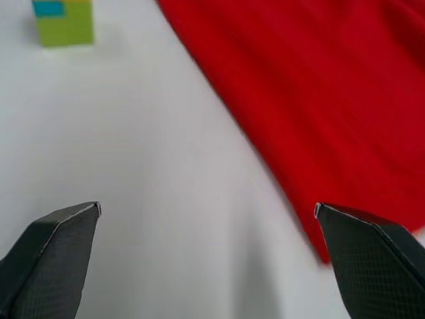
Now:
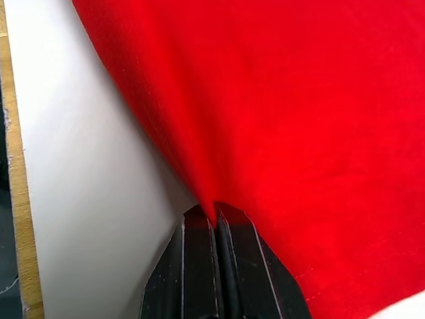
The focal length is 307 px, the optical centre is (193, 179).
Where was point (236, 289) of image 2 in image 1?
on the gripper
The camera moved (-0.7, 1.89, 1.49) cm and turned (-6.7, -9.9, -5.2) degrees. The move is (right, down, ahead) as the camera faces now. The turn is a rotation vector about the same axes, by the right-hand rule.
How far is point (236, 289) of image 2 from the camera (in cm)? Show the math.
Same point in image 1: it moves with the camera, so can't triangulate
Estimated depth: about 6.2 cm
